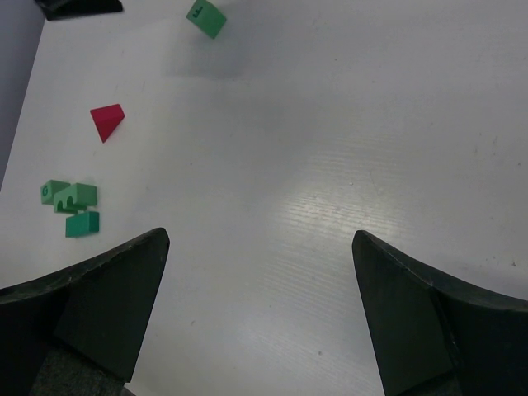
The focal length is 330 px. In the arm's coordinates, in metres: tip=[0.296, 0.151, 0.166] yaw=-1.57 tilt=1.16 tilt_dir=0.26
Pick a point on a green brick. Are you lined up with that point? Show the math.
Green brick: pixel (83, 224)
Spot straight below the gripper: (356, 250)
Error right in the picture: about -0.376 m
Error up in the picture: about 0.043 m
Picture right, in the arm's axes = (cos(yaw), sin(yaw)) = (cos(-1.57), sin(-1.57)) = (0.001, -1.000)
Picture up, in the arm's axes = (-sin(yaw), cos(yaw)) = (1.000, 0.001)
Move = error right * picture right + error up * picture up = -0.376 * (0.001, -1.000) + 0.043 * (1.000, 0.001) = (0.043, 0.376) m
New position = tip + move = (0.296, 0.151) + (0.043, 0.376) = (0.339, 0.527) m
Length of the move = sqrt(0.043^2 + 0.376^2) = 0.378 m
Lined up (within 0.02 m)? 0.378 >= 0.02, so no
